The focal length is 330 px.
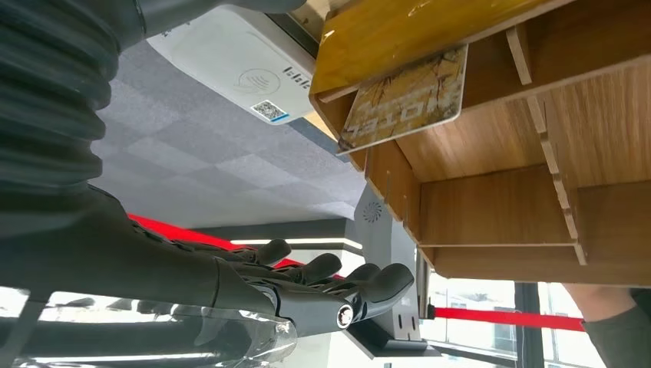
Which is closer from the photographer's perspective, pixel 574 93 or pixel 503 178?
pixel 574 93

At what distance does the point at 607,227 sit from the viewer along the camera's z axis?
19.6 centimetres

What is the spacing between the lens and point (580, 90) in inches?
6.66

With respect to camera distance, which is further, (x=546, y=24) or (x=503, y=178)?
(x=503, y=178)

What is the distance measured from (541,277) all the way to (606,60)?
0.465 ft

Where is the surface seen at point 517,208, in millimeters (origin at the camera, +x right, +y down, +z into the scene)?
(123, 13, 211)

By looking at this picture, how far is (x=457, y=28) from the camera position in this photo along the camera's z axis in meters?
0.133

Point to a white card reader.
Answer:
(231, 64)

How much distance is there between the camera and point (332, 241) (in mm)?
3279

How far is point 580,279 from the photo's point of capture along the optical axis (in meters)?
0.195

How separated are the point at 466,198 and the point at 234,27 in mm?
189

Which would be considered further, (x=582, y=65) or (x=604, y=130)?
(x=604, y=130)

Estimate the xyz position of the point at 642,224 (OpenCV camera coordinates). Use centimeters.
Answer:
(18.2, 2.1, 18.7)

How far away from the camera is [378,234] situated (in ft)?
4.276

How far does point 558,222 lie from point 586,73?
10.3cm

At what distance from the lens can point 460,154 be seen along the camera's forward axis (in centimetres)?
23.0

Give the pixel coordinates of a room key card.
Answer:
[406, 100]

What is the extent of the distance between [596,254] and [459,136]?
0.106 metres

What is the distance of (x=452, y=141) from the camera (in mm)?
223
